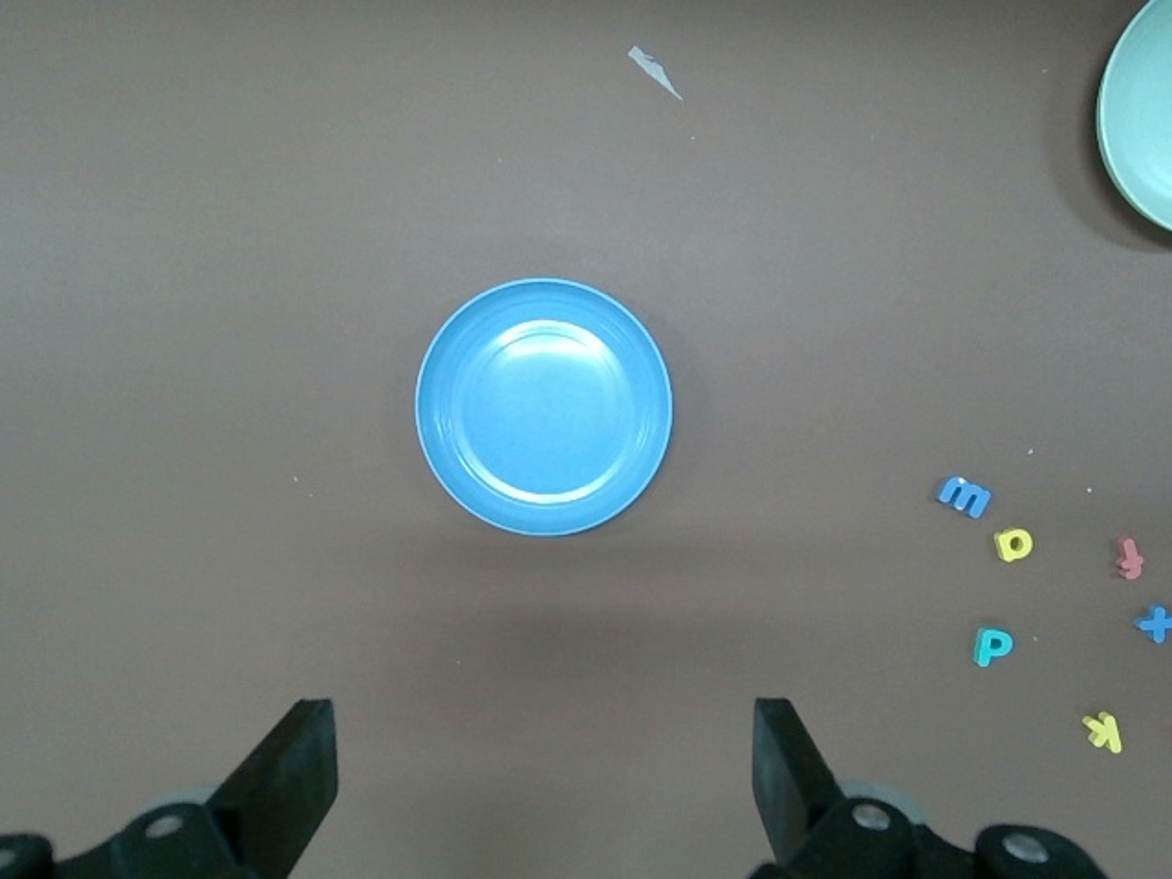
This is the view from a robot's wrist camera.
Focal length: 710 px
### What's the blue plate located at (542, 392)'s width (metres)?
Around 0.197 metres.

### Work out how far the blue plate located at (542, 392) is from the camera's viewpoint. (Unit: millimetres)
Around 561 millimetres.

